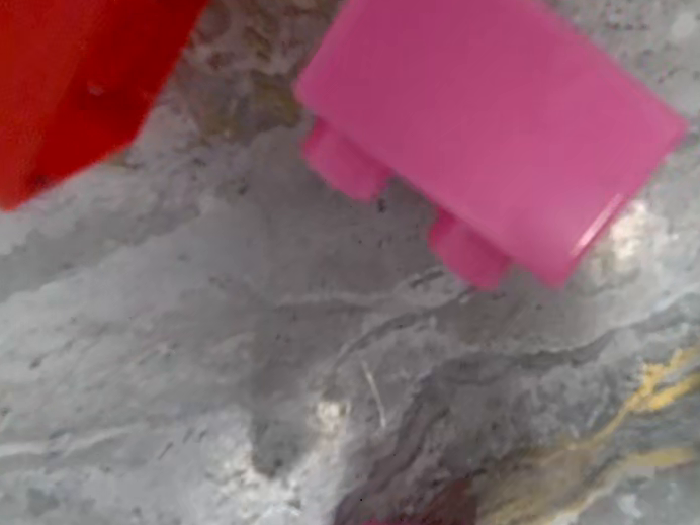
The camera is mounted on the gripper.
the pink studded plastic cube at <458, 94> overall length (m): 0.031
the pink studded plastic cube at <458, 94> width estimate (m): 0.019
